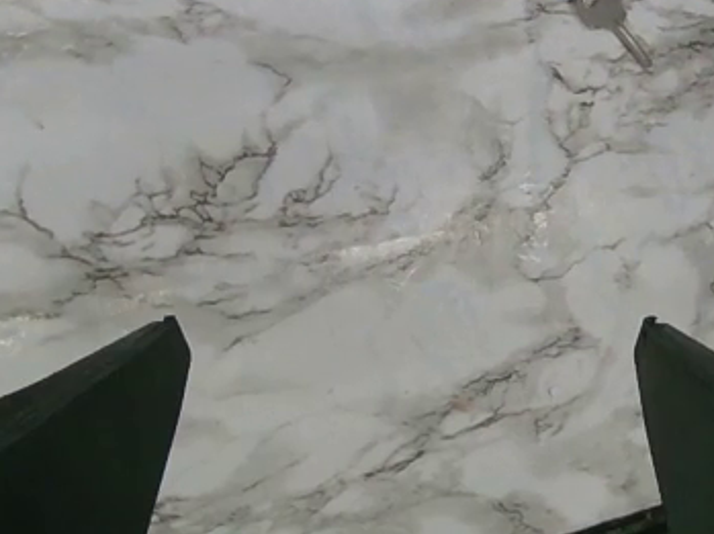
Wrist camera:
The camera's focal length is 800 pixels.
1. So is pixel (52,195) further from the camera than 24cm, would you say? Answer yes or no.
yes
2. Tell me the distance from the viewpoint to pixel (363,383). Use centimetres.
36.8cm or so.
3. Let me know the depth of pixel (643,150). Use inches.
About 14.8in from the camera.
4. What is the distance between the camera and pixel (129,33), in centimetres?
Its depth is about 30.2cm.
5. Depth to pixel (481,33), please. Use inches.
Looks like 13.4in.
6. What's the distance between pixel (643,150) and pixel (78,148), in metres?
0.252m or so.
